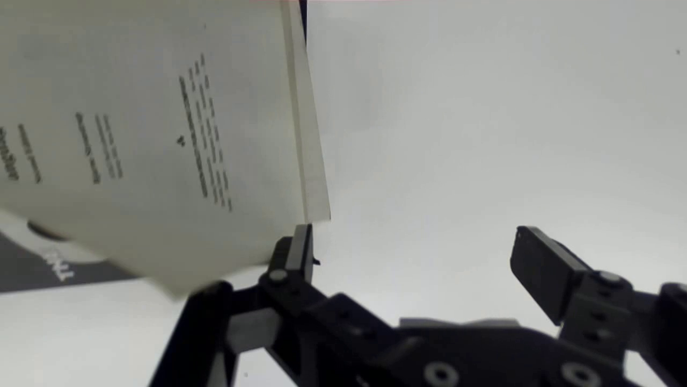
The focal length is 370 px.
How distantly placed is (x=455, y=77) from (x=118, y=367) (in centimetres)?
41.5

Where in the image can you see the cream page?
(160,123)

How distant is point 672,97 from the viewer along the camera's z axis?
0.315 m

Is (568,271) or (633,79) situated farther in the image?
(633,79)

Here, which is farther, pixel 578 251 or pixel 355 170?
pixel 578 251

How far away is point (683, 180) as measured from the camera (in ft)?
1.119

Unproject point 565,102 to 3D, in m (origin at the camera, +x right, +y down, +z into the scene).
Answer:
(0.192, -0.076, 0.309)

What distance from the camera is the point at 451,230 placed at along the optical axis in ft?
1.115

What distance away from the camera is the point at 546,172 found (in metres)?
0.328

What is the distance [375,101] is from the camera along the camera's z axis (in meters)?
0.297

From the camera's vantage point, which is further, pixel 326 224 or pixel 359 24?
pixel 326 224

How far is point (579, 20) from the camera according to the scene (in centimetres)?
28.9

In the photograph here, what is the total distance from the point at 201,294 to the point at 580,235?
14.43 inches

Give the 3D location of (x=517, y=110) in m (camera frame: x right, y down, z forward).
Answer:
(0.150, -0.069, 0.308)

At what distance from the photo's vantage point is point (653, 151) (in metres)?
0.330

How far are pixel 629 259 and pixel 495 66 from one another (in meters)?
0.244

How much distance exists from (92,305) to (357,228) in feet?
0.833

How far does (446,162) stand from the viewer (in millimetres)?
318
